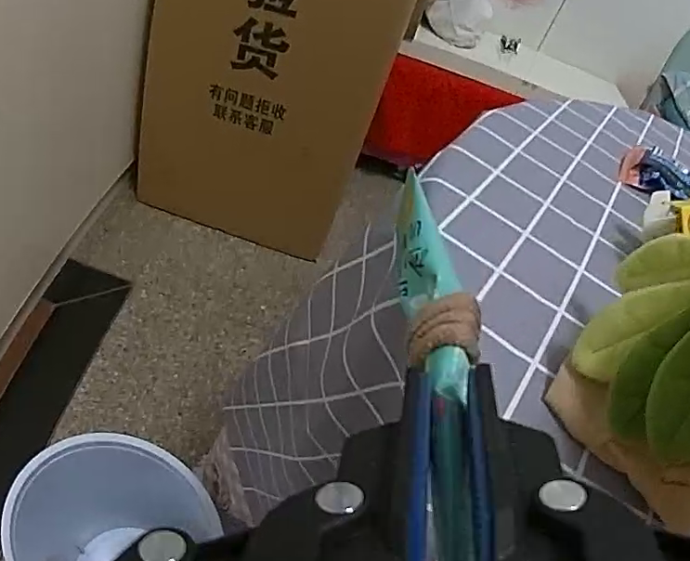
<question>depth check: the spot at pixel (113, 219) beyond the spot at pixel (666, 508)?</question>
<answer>Yes.</answer>
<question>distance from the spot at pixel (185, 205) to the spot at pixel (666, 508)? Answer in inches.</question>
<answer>45.5 in.</answer>
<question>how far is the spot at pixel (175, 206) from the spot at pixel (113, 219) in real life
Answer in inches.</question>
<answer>5.5 in.</answer>
